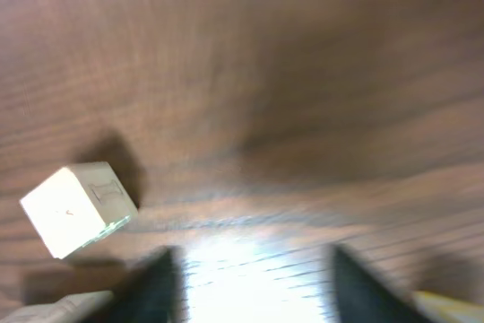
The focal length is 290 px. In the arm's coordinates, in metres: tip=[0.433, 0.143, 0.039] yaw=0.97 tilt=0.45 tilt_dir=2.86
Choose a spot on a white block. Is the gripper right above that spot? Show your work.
White block: at (78, 206)
Going straight down, the gripper lands at: (264, 230)
Gap right in the image ≈ -0.077 m
Gap up in the image ≈ 0.015 m
Image right, in the arm's axes = (cos(yaw), sin(yaw)) = (cos(0.97), sin(0.97)) = (0.565, 0.825)
Image up, in the arm's axes = (-sin(yaw), cos(yaw)) = (-0.825, 0.565)
Move = gap right · image right + gap up · image up = -0.077 · (0.565, 0.825) + 0.015 · (-0.825, 0.565) = (-0.056, -0.055) m
Target = tip + move = (0.433, 0.143) + (-0.056, -0.055) = (0.377, 0.088) m
Length of the move = √((-0.056)² + (-0.055)²) = 0.078 m
Lined up (within 0.02 m)? 0.078 ≥ 0.02, so no
